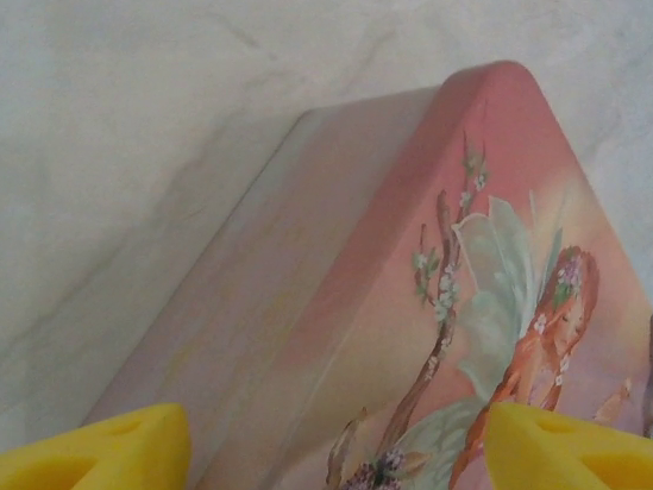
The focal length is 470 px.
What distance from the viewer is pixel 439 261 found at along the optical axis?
0.098 metres

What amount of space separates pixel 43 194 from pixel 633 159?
14.72 inches

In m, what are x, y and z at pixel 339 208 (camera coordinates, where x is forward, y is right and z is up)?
(0.112, 0.003, 0.009)

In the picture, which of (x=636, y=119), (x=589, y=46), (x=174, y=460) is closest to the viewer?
(x=174, y=460)

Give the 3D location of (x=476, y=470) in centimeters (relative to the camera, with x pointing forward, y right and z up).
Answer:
(11.7, 3.8, -5.8)

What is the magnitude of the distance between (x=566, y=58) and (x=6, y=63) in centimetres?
27.9

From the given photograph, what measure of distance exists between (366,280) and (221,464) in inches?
1.73

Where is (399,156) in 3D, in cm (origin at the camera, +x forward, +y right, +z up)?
(10.7, 1.7, 2.0)

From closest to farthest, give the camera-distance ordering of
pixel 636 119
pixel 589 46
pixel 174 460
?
1. pixel 174 460
2. pixel 589 46
3. pixel 636 119

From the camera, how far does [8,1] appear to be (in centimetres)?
12.2

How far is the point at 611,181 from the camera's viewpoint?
325mm

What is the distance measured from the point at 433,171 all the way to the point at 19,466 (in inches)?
3.41

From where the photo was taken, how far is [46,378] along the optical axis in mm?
137

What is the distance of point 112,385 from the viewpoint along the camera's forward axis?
144mm

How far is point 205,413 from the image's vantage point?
0.099 meters

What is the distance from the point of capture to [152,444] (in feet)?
0.248

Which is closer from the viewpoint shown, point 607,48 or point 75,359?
point 75,359

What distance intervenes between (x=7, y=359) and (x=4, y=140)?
0.198ft

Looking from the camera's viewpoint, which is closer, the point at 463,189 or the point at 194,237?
the point at 463,189

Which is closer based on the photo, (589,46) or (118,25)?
(118,25)

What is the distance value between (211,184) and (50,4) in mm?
66

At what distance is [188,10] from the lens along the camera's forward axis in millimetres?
148

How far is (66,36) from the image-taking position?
13.0 cm
